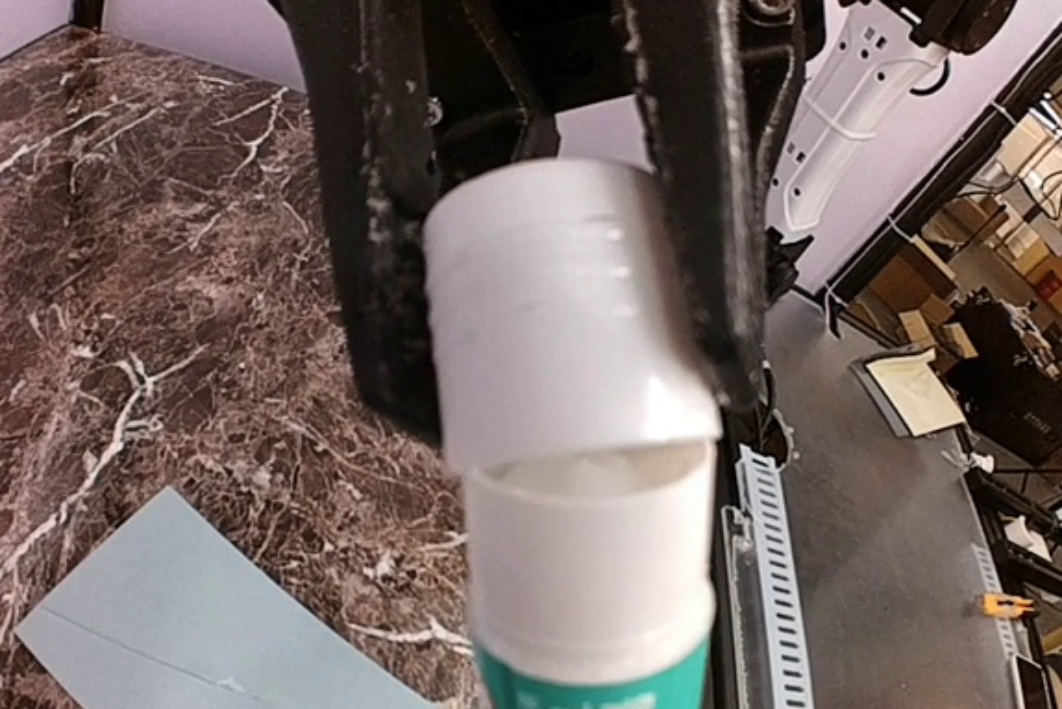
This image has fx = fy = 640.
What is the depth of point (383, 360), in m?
0.051
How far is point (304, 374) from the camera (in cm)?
35.6
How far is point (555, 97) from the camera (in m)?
0.107
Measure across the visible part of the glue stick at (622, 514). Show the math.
Physical size ≈ 1.9 cm
Edge pixels: (469, 530), (710, 505)
Size in the image = √((710 - 469)² + (530 - 505)²) = 242 px
